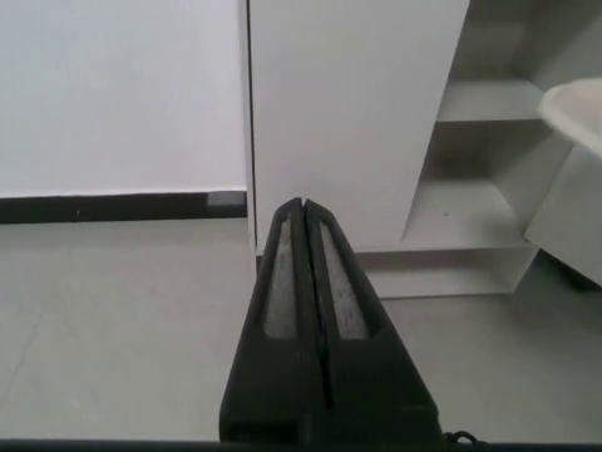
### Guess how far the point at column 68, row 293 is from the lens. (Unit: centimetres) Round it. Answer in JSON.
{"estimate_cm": 80}

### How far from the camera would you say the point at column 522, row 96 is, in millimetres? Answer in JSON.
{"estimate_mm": 729}

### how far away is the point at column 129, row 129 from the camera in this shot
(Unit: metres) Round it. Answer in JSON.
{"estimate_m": 0.83}

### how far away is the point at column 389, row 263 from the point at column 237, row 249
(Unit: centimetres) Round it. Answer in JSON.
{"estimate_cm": 33}

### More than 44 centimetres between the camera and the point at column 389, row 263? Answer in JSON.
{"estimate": true}

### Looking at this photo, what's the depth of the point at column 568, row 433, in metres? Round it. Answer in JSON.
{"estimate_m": 0.70}

